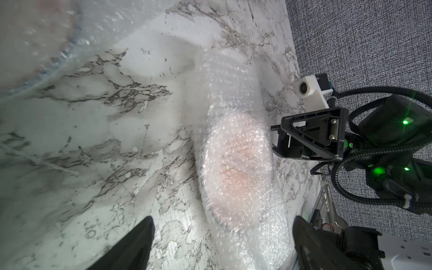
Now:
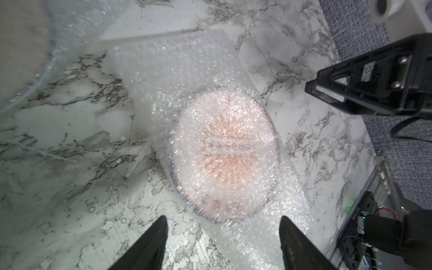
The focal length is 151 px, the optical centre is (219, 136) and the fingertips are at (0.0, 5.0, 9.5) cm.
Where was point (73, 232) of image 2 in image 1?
[64, 265]
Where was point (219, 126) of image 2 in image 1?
[236, 146]
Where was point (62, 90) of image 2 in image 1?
[71, 84]
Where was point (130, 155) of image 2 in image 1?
[140, 169]
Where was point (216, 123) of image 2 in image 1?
[235, 143]
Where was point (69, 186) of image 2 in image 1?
[66, 205]
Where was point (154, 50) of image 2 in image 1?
[175, 59]
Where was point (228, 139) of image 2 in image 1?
[241, 159]
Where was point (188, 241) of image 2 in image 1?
[189, 264]
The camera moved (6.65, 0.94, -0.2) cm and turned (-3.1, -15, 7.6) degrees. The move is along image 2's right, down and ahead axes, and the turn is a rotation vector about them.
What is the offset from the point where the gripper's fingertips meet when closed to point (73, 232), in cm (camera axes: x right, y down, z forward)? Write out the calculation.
In image 1: (64, 265)
Lens distortion: small
Without the rotation = (64, 265) rotated by (3.1, 15, -7.6) degrees = (146, 244)
Shift in x = 146 - 73 = 73 px
Pixels from centre = 146 - 219 = -73 px
Depth = (focal length * move right - pixels from centre * move ahead) / shift = (151 * 6.65 - (-73) * (-0.2)) / 73 = (1004.15 - 14.6) / 73 = 989.55 / 73 = 13.6 cm
Right of the camera: about -13.2 cm
Down from the camera: about 8.1 cm
Offset = (right, down, depth) - fingertips = (-13.2, 8.1, 13.6) - (0.0, 5.0, 9.5) = (-13.2, 3.1, 4.1) cm
Would the fingertips close on that exact spot? no
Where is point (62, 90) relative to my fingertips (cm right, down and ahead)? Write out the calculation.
In image 1: (71, 84)
Lens distortion: small
Without the rotation = (71, 84) rotated by (3.1, 15, -7.6) degrees = (128, 100)
Shift in x = 128 - 62 = 66 px
Pixels from centre = 128 - 219 = -91 px
Depth = (focal length * move right - pixels from centre * move ahead) / shift = (151 * 6.65 - (-91) * (-0.2)) / 66 = (1004.15 - 18.2) / 66 = 985.95 / 66 = 14.9 cm
Right of the camera: about -15.5 cm
Down from the camera: about -4.2 cm
Offset = (right, down, depth) - fingertips = (-15.5, -4.2, 14.9) - (0.0, 5.0, 9.5) = (-15.5, -9.2, 5.4) cm
Would the fingertips close on that exact spot? no
